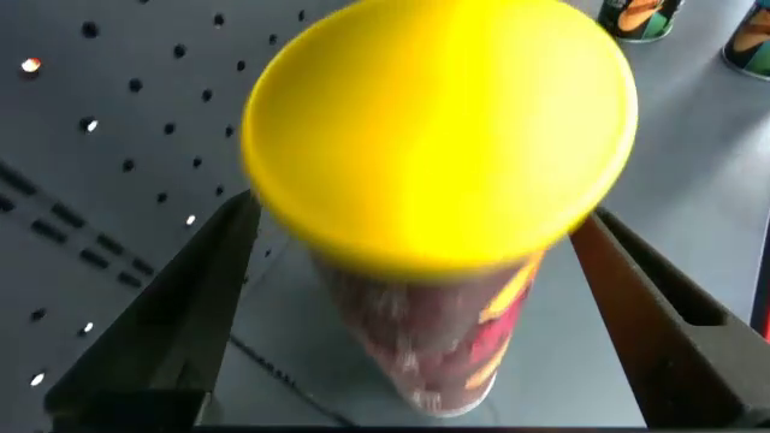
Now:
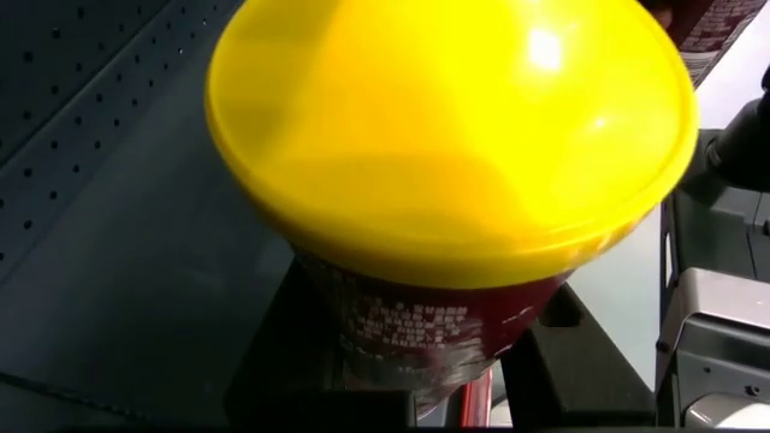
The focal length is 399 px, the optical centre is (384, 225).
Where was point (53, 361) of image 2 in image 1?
[295, 360]
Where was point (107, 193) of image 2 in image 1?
hidden
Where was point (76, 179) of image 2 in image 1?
hidden
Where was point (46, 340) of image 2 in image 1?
[291, 338]
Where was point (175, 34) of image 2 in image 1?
hidden
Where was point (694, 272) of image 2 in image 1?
out of view
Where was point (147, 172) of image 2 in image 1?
hidden
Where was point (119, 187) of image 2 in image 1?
hidden
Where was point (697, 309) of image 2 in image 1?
out of view
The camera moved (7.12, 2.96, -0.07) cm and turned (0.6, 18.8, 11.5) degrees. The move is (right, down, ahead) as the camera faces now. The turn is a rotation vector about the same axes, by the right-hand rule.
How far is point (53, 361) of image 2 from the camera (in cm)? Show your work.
Same point in image 1: (295, 360)
Lens distortion: small
Corrected for the turn = (295, 360) rotated by (-0.6, -18.8, -11.5) degrees = (177, 414)
Disparity in x = 177 − 53 = 124 px
Pixels from centre = 177 − 384 = -207 px
Depth = (focal length × move right − pixels from centre × move ahead) ÷ disparity = (399 × 7.12 − (-207) × (-0.07)) ÷ 124 = (2840.88 − 14.49) ÷ 124 = 2826.39 ÷ 124 = 22.8 cm
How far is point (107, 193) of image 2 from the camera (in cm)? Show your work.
Same point in image 1: hidden, so can't triangulate
Depth by eye ≈ 29.2 cm
